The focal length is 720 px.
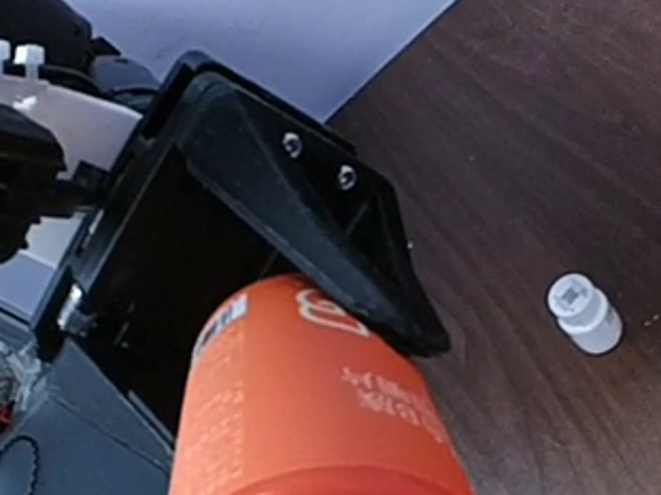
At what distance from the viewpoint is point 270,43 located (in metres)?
0.69

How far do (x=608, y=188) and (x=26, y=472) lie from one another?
2.169 ft

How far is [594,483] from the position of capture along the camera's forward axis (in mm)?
357

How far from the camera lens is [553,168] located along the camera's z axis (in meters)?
0.48

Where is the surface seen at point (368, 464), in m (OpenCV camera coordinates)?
(0.005, 0.029, 0.093)

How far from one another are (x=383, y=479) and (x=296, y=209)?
0.08 metres

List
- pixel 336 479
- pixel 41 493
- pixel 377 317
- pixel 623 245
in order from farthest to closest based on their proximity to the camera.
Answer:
pixel 41 493 > pixel 623 245 > pixel 377 317 > pixel 336 479

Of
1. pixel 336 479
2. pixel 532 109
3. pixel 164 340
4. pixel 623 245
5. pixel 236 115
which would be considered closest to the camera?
pixel 336 479

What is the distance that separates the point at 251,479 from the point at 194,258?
0.11 m

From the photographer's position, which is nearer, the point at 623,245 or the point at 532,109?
the point at 623,245

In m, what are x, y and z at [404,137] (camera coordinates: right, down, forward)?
(0.062, -0.093, 0.601)

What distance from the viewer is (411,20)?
28.39 inches

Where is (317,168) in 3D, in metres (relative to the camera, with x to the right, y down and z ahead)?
(-0.003, -0.021, 0.193)

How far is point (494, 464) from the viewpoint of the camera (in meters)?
0.40

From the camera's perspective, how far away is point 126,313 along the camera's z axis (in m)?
0.19

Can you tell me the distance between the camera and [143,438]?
16.5 cm

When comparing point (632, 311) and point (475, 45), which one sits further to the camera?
point (475, 45)

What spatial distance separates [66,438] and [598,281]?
0.56 m

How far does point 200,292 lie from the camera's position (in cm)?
19.8

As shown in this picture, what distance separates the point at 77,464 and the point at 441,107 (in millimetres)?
489

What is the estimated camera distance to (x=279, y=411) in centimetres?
10.7

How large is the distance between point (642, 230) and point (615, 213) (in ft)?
0.08
